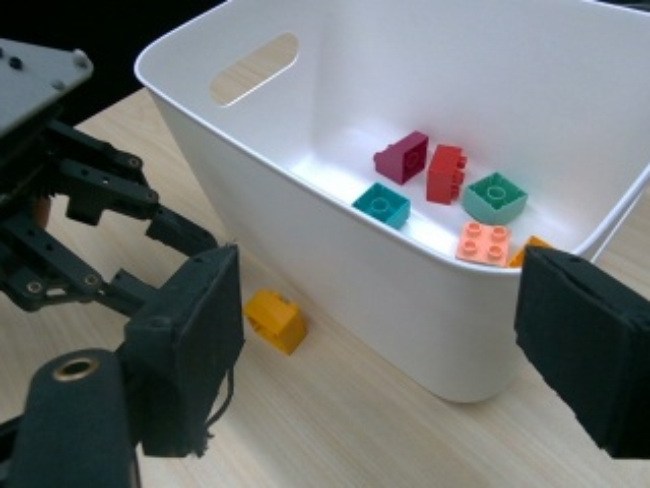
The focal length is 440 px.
If you stood where the camera is, facing the same way, which way, right or left, would you turn your head to look straight at the red brick at pixel column 443, row 173? Answer: right
Which side of the red brick at pixel column 443, row 173 do I nudge, right or left, so it ends up closer to the middle of the image? Answer: right
Would turning the camera right swing it toward or away from the green brick at pixel column 494, row 196? Answer: toward
